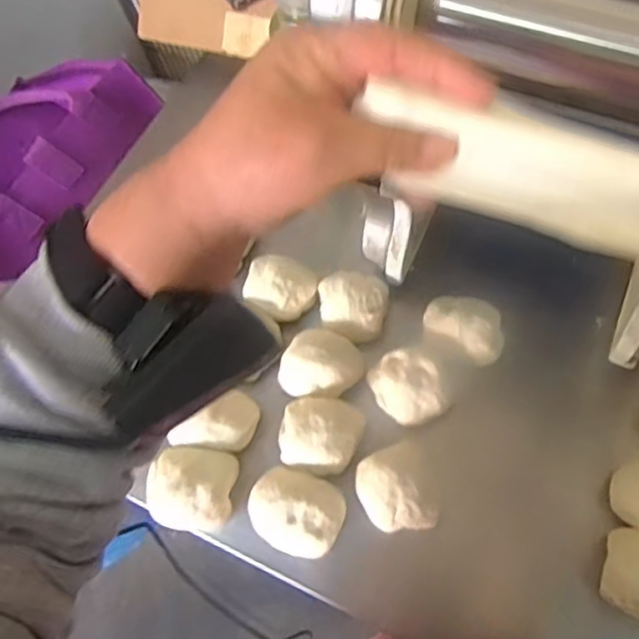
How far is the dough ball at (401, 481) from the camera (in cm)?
51.3
